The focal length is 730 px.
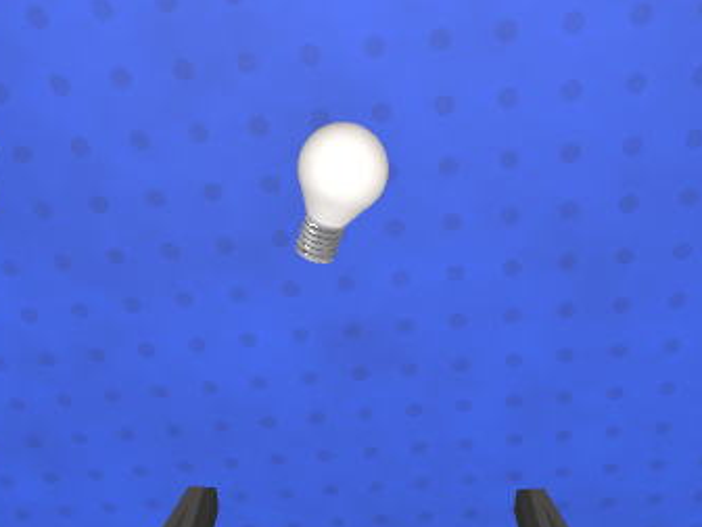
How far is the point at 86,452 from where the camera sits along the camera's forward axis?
1.235 feet

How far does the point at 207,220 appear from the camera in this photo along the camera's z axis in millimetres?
316

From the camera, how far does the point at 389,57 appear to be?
11.18 inches

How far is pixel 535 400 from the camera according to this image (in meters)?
0.351

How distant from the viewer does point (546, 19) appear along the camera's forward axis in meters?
0.276

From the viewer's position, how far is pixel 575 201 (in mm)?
306

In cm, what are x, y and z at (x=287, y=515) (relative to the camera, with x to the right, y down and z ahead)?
(-3.5, 13.8, 39.2)

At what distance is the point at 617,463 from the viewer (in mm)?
367

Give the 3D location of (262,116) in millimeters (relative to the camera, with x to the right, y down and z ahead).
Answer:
(-35, -57, 296)

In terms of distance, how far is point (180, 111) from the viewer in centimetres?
29.6
